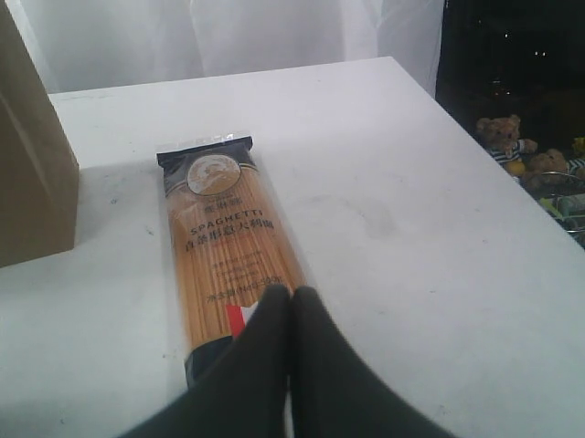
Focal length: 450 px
Operator: How far in front of the end effector tip, along its axis, is the spaghetti packet? No need to be exact.
Robot: 201 mm
Operator: what's the side-to-side gap from the fingers to the spaghetti packet
No need to be exact.
Robot: 41 mm left
